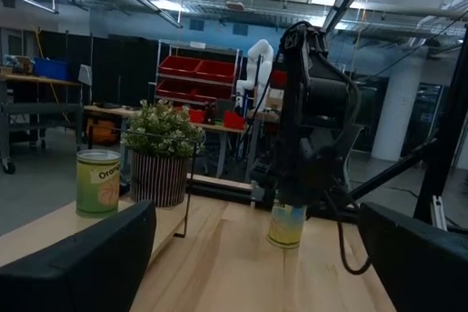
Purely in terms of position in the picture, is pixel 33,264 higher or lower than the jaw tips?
lower

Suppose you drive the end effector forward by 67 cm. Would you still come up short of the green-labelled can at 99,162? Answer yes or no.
no

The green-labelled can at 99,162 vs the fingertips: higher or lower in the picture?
higher

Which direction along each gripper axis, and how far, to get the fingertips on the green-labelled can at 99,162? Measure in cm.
left by 22.6 cm, down by 9.4 cm and forward by 33.3 cm

